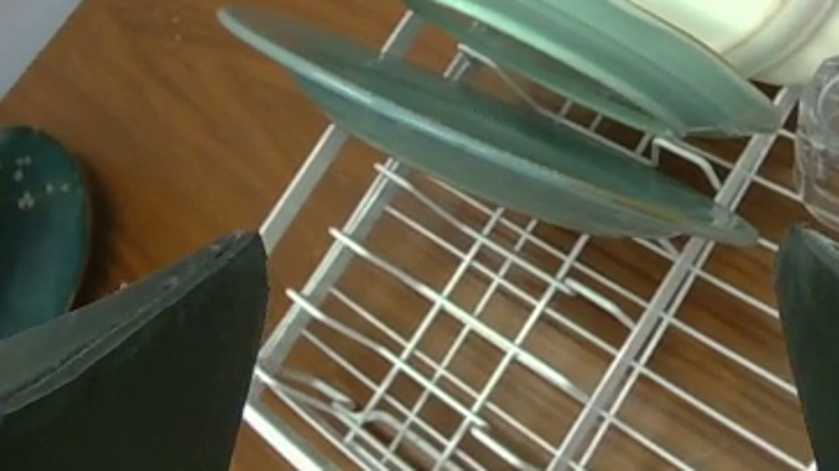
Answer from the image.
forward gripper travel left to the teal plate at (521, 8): 14.5 cm
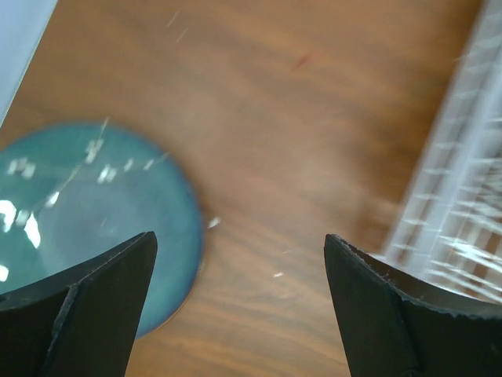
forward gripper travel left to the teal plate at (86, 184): 11.7 cm
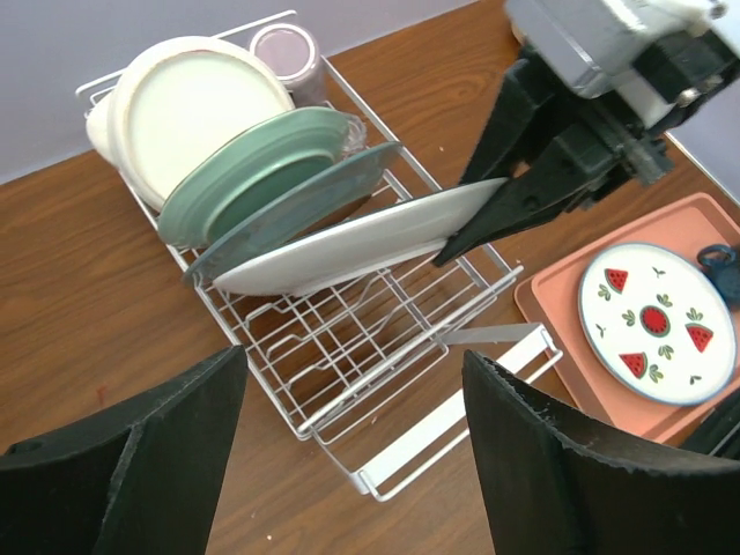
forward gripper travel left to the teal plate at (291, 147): 22.9 cm
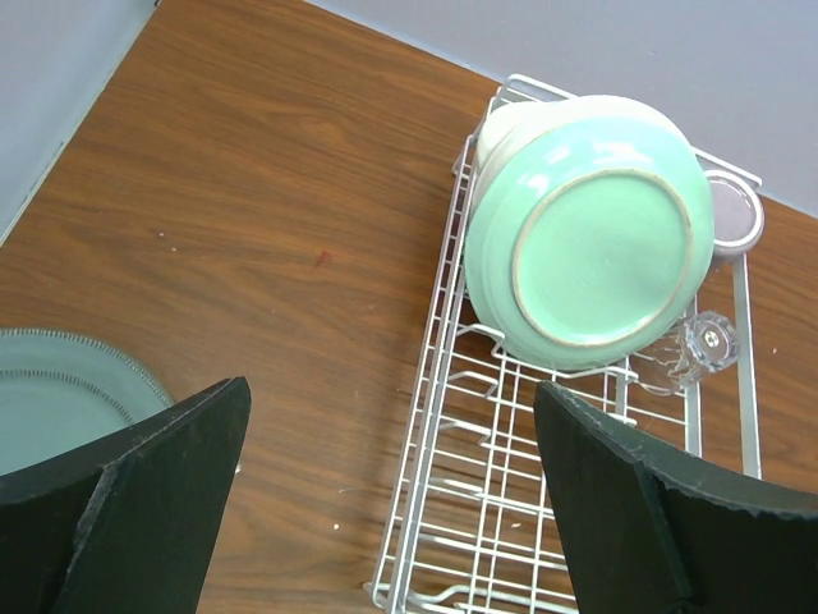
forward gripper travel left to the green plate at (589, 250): 19.3 cm
